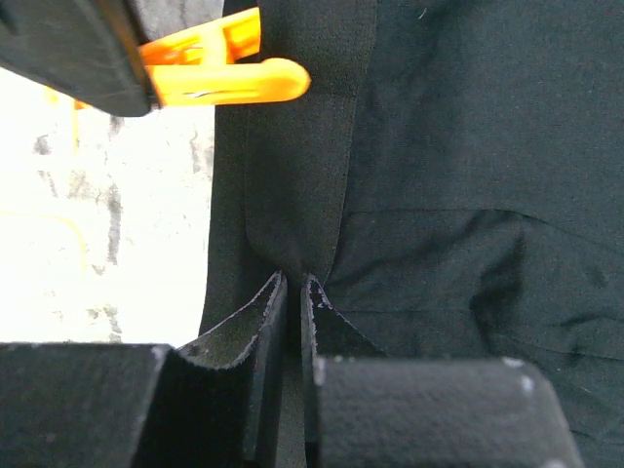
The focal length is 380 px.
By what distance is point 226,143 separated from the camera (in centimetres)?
14.3

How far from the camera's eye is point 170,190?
0.481 ft

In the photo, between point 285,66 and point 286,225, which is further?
point 286,225

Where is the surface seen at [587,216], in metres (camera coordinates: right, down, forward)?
(0.112, -0.008, 0.152)

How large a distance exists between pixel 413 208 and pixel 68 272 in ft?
0.454

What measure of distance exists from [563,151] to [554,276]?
0.049 metres

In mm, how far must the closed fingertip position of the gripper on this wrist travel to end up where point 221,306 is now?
31

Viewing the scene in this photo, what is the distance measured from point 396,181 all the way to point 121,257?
11.2 centimetres

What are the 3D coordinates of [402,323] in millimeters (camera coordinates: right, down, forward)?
(37, 35, 156)

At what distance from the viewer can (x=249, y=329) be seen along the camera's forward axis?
0.295 ft

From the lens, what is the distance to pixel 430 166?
146 mm

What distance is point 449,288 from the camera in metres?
0.153

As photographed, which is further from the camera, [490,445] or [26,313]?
[26,313]

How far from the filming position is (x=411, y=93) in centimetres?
14.4

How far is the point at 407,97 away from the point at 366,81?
0.056 ft

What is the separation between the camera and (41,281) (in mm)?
150

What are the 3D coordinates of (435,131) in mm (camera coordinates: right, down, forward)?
(47, -40, 145)

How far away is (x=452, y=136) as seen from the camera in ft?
0.474

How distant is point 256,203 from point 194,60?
54mm

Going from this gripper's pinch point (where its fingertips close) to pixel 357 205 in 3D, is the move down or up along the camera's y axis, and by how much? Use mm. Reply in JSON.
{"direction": "up", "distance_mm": 30}

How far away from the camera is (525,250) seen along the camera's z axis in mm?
151

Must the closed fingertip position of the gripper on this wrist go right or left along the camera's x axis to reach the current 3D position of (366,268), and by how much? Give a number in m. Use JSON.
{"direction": "right", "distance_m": 0.028}

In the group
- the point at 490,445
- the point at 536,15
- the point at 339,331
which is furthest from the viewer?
the point at 536,15

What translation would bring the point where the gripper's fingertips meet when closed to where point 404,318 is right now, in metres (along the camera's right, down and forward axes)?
(0.044, 0.016, 0.007)

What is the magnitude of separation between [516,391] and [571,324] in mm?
153

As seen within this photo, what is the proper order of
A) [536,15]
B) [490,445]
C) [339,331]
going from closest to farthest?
[490,445]
[339,331]
[536,15]
